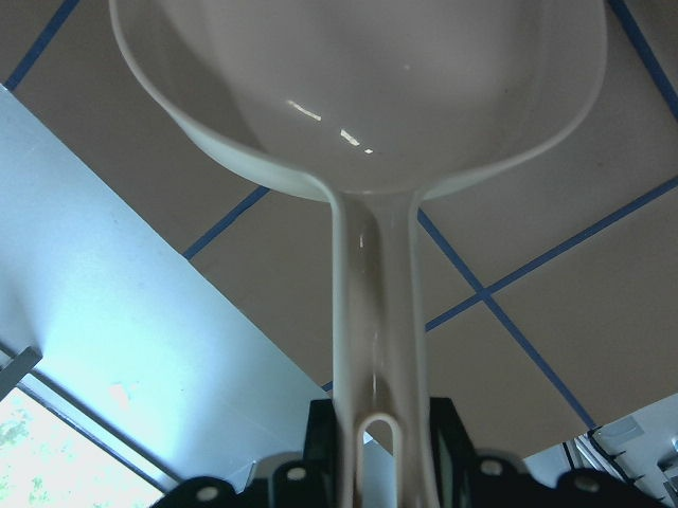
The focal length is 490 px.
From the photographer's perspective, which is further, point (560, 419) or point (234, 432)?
point (234, 432)

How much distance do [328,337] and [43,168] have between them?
1.186 meters

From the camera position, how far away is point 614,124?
0.435 meters

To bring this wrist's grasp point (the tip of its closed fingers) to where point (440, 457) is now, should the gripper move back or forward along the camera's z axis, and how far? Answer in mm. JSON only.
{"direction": "back", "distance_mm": 25}

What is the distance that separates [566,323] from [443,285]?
0.140 meters

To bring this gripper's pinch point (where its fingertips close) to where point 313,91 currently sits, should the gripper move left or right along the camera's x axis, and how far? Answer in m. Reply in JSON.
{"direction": "left", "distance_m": 0.027}

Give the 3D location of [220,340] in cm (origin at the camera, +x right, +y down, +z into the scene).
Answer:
(-39.3, 27.4, 159.5)

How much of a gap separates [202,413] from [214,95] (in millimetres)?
1722

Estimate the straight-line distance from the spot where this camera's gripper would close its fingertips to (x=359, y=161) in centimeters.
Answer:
13.5

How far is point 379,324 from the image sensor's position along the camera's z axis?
15.8 cm

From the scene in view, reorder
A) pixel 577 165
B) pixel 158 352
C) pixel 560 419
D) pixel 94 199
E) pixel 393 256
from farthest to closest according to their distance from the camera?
pixel 158 352 → pixel 94 199 → pixel 560 419 → pixel 577 165 → pixel 393 256

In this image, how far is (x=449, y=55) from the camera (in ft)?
0.826

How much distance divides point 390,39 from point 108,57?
32.8 cm

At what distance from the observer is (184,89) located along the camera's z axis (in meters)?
0.231

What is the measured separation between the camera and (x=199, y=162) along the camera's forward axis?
494 mm

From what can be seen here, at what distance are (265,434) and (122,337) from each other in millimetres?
612

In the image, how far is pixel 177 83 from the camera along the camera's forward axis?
230 mm

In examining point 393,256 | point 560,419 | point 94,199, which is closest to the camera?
point 393,256

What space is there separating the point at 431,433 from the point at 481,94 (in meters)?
0.179

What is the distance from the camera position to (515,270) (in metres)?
0.510

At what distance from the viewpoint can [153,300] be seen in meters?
1.546

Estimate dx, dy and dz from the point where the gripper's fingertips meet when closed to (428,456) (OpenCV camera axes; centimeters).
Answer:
(1.2, -0.1, -2.2)

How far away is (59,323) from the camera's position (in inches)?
64.45

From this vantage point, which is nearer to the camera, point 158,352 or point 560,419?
point 560,419

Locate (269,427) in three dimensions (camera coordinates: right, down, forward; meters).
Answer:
(-0.261, 0.618, 1.772)

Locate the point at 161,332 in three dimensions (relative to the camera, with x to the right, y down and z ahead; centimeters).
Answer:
(-59.1, 25.3, 161.0)
